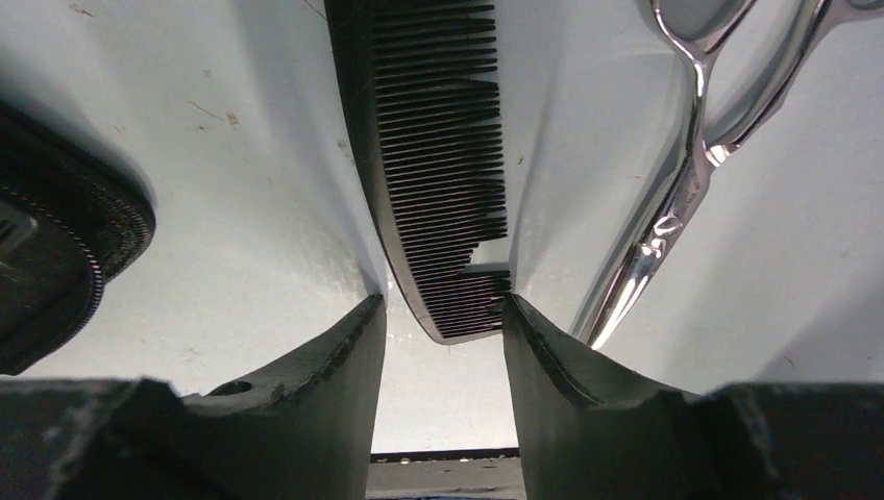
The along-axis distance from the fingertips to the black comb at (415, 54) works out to 8 millimetres.
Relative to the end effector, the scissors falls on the right.
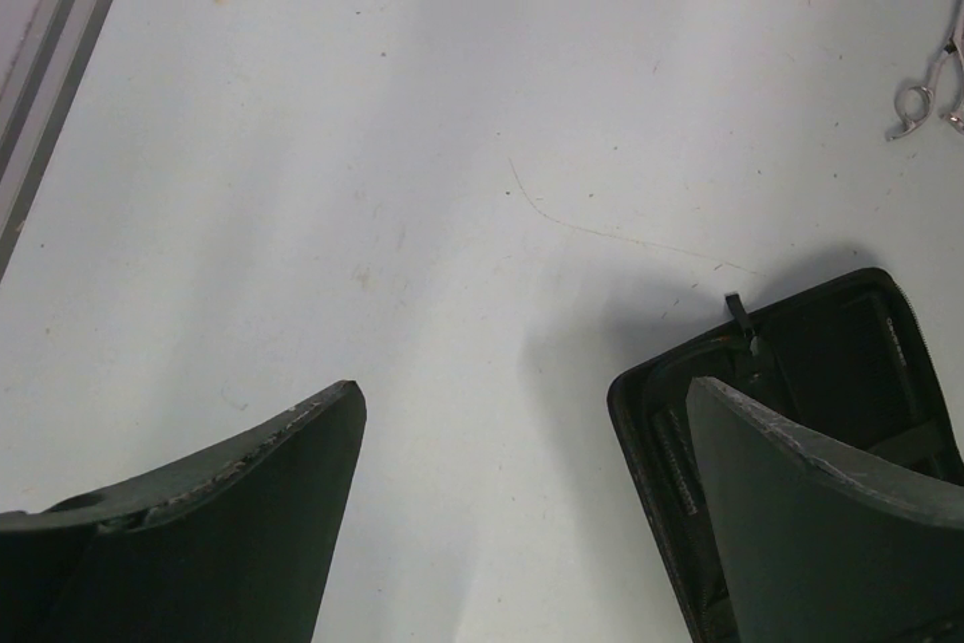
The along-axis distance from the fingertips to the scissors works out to 303 millimetres.
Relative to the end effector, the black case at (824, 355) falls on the right.
